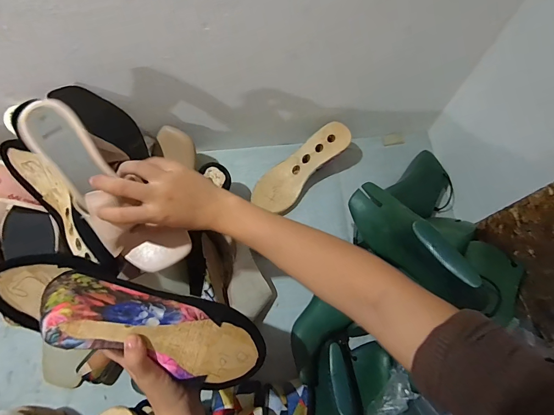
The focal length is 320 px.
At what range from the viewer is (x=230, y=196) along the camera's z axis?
0.38 m

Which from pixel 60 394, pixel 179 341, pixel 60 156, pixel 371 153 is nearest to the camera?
pixel 179 341

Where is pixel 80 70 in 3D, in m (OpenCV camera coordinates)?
(-0.282, -0.197, 0.466)

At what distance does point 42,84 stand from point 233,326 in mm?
456

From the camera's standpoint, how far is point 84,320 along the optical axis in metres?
0.28

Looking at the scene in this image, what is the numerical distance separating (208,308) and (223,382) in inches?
3.21

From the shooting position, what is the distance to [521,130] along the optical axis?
45.2cm

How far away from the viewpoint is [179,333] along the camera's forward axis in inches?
12.43

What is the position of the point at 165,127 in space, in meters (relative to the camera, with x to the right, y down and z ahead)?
(-0.199, -0.144, 0.580)

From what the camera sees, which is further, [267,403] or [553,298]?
[267,403]

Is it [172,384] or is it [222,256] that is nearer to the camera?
[172,384]

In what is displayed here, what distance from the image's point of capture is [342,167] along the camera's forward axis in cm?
68.5

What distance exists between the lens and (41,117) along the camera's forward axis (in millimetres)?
371

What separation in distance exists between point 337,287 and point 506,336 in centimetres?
14.1

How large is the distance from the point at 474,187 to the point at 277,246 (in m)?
0.41

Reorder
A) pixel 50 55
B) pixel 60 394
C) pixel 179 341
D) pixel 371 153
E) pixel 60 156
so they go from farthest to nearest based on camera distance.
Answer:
pixel 371 153 → pixel 60 394 → pixel 50 55 → pixel 60 156 → pixel 179 341

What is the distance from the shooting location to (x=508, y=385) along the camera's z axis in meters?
0.22

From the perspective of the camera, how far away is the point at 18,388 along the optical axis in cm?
52.9

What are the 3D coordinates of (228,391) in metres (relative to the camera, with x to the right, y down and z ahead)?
(-0.074, 0.284, 0.501)

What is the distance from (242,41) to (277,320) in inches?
17.65

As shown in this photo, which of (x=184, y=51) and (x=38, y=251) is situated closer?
(x=184, y=51)

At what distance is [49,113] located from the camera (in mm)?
368

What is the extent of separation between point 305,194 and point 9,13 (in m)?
0.50
